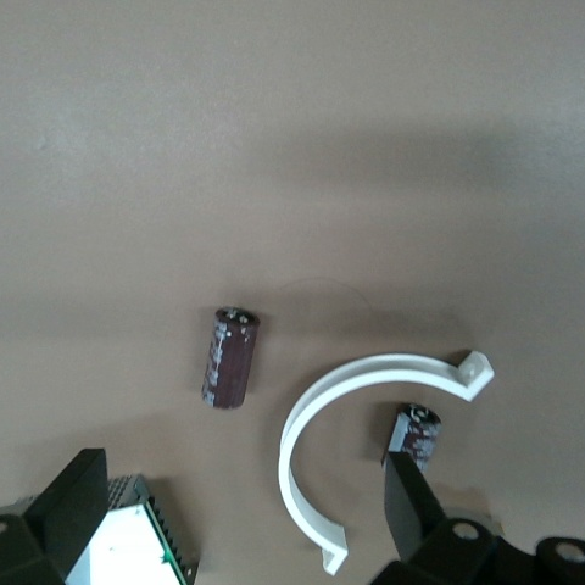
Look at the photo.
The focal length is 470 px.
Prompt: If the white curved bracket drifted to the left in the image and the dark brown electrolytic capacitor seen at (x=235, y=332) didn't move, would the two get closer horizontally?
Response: yes

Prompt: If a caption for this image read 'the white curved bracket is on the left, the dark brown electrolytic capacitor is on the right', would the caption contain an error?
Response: yes

